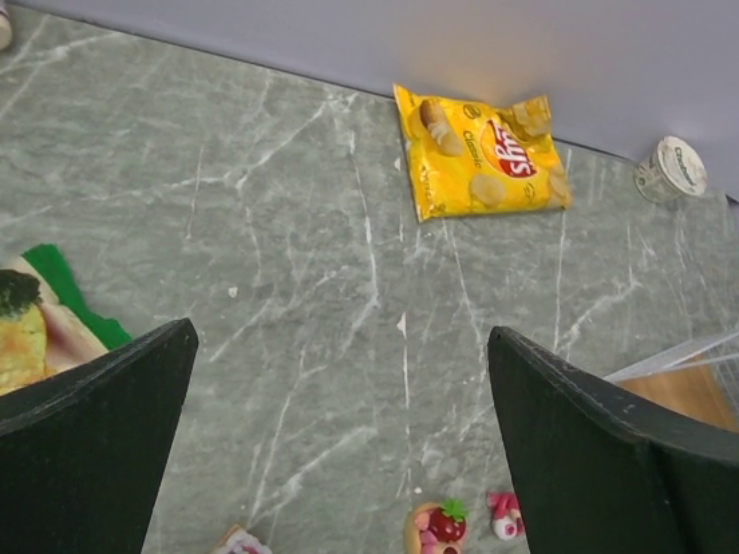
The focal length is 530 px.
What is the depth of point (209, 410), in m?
0.455
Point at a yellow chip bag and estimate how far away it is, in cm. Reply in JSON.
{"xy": [482, 149], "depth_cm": 64.2}
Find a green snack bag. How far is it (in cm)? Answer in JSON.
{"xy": [0, 335], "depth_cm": 34.2}
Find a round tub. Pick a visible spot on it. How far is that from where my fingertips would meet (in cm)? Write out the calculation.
Where the fingertips would meet: pixel (338, 333), depth ≈ 14.9 cm
Round tub: pixel (671, 166), depth ≈ 73.5 cm
Ahead = object depth - fingertip depth = 73.5 - 14.9 = 58.6 cm
Right of the fingertips ≈ 44.7 cm
Down from the fingertips ≈ -16.6 cm
Straight-line distance = sqrt(ahead^2 + right^2 + down^2) = sqrt(58.6^2 + 44.7^2 + (-16.6)^2) = 75.5 cm
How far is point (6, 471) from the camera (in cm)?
7.1
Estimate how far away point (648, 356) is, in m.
0.667
